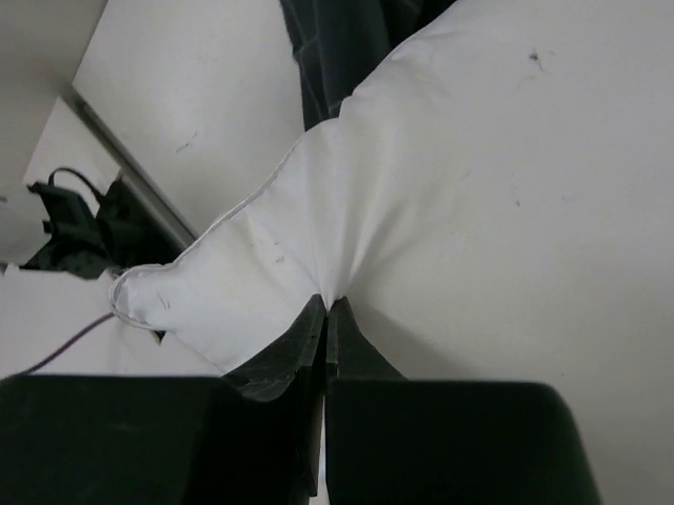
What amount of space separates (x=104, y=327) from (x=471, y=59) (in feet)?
1.83

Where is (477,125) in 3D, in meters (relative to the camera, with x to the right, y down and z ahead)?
(0.080, -0.076, 0.255)

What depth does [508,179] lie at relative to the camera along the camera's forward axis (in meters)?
0.26

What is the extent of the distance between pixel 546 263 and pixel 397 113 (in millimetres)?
133

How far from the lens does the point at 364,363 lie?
8.4 cm

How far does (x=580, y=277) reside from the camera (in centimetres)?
25.6

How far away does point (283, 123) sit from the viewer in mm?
424

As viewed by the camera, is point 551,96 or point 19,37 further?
point 19,37

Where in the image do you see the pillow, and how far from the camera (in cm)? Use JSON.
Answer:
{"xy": [484, 179], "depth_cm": 25.8}

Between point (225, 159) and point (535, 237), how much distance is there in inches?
13.30

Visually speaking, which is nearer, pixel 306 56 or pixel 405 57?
pixel 405 57

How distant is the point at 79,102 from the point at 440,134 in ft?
1.89

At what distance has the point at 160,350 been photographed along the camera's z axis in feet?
1.67

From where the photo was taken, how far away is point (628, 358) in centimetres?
25.0

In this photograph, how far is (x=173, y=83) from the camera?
0.50 metres

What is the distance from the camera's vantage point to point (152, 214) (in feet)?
1.62

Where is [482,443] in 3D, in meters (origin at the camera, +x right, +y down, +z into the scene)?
(0.010, 0.014, 0.030)

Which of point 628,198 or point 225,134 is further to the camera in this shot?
point 225,134
